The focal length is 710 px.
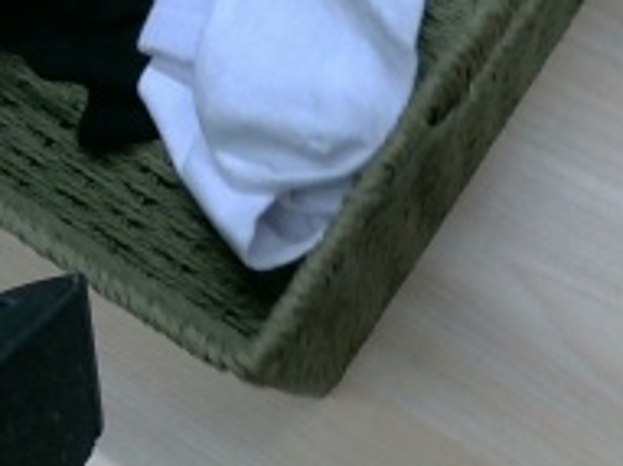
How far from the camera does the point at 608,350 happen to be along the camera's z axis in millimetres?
255

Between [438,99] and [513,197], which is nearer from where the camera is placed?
[438,99]

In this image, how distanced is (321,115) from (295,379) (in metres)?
0.09

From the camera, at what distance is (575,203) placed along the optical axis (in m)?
0.27

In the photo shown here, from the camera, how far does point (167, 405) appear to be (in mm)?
273

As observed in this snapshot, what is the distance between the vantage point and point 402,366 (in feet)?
0.87

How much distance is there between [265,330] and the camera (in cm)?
15.5

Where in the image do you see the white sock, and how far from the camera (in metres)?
[282,43], 0.252 metres

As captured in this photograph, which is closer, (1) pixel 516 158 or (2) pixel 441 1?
(1) pixel 516 158

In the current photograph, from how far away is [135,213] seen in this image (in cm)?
29.2

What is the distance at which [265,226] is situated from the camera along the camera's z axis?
25.0 cm

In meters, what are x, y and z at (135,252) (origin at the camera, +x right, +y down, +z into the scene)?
(-0.068, 0.008, 0.287)

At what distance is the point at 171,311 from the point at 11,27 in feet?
0.68

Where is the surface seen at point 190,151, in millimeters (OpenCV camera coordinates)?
(-45, -31, 276)

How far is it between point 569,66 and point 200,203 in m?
0.16

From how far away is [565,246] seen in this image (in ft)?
0.88

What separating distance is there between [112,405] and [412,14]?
191mm

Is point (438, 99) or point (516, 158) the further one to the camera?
point (516, 158)
